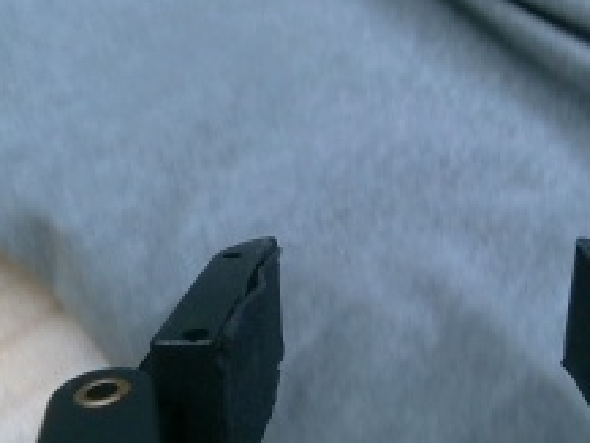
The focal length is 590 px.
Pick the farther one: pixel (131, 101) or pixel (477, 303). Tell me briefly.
Farther: pixel (131, 101)
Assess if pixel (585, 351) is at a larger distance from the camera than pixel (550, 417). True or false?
false
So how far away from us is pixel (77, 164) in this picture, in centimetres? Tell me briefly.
Approximately 16.2 cm.
